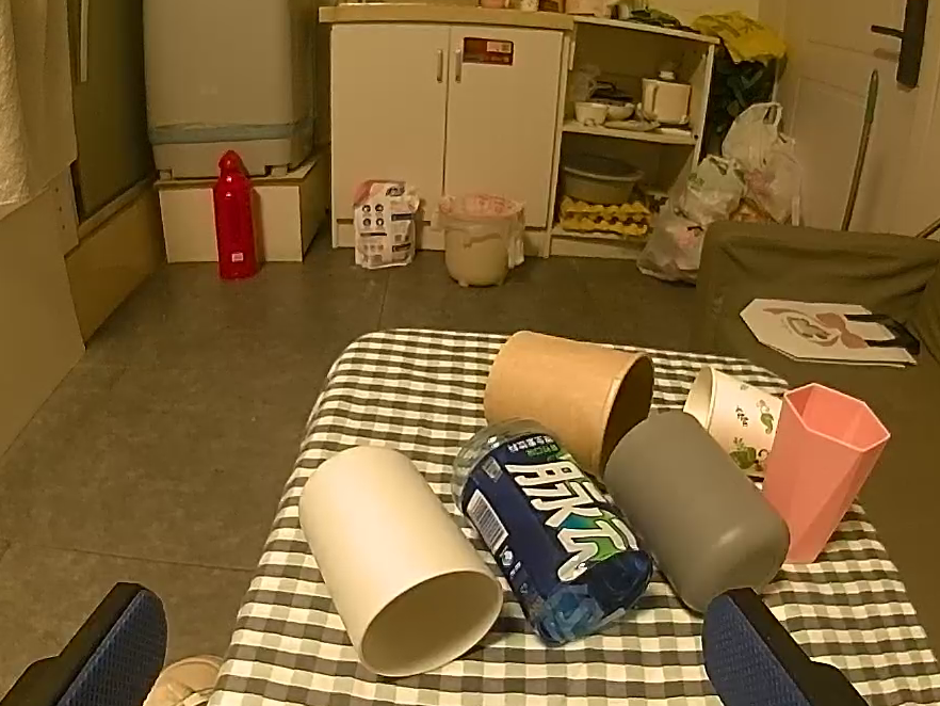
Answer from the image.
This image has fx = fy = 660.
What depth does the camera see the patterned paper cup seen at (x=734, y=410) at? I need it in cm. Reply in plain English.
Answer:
The z-distance from the camera to the patterned paper cup seen at (x=734, y=410) is 39.0 cm.
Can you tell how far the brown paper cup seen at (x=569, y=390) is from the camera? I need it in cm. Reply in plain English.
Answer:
The distance from the camera to the brown paper cup seen at (x=569, y=390) is 38.3 cm.
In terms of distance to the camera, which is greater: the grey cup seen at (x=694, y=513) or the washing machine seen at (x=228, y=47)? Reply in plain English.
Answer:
For the grey cup seen at (x=694, y=513) versus the washing machine seen at (x=228, y=47), the deeper object is the washing machine.
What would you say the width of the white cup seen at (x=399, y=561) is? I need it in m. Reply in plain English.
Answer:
In reality, the white cup seen at (x=399, y=561) is 0.066 m wide.
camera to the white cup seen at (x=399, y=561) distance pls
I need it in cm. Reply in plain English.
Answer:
The estimated depth of the white cup seen at (x=399, y=561) from the camera is 26.7 cm.
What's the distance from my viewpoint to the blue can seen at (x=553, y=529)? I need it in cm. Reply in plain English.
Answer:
The range from the camera to the blue can seen at (x=553, y=529) is 29.1 cm.
